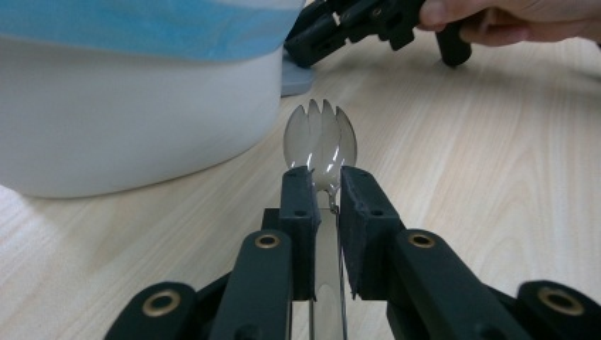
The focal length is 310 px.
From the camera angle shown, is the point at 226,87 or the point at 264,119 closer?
the point at 226,87

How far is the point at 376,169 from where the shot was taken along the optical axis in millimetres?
198

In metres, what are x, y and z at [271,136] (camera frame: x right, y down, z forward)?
(-0.020, -0.023, 0.210)

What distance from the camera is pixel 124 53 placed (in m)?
0.111

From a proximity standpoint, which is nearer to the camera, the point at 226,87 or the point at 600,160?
the point at 226,87

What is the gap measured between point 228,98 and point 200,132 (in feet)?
0.080

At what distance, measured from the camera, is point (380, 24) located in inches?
7.76

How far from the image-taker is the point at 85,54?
10.6cm

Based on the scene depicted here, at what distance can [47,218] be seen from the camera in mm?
167

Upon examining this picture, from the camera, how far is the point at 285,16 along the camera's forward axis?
0.438 feet

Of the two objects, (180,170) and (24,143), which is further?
(180,170)

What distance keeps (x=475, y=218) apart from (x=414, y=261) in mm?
142

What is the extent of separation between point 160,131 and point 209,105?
0.027 metres

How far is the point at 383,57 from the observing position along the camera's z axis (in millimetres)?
272

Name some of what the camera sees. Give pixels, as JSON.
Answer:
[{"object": "clear plastic spork", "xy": [322, 138]}]

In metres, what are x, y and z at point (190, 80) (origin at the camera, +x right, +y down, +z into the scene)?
(-0.048, -0.040, 0.134)

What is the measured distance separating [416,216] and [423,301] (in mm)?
132

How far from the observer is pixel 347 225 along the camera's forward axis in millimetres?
89
